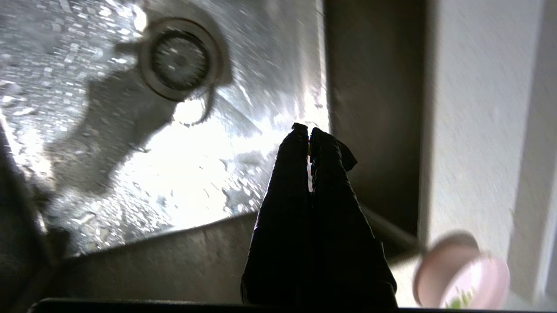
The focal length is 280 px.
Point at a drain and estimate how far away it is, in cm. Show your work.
Position in the image: (179, 51)
Edge pixels: (179, 18), (179, 100)
Size in the image = 100 - 18 = 82 px
True size ≈ 11.3 cm
Depth = focal length × true size / size in the image = 280 × 11.3 / 82 = 38.6 cm
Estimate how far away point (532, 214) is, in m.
0.402
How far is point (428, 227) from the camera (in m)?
0.371
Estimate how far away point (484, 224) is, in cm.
41.2
